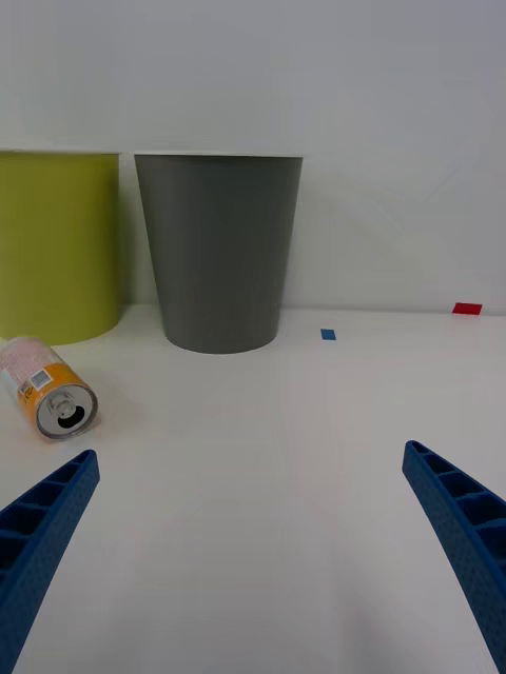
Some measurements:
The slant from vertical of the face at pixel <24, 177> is 7 deg.
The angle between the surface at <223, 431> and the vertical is 90 deg.
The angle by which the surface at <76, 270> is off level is 85 deg.
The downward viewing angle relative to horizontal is 23 deg.
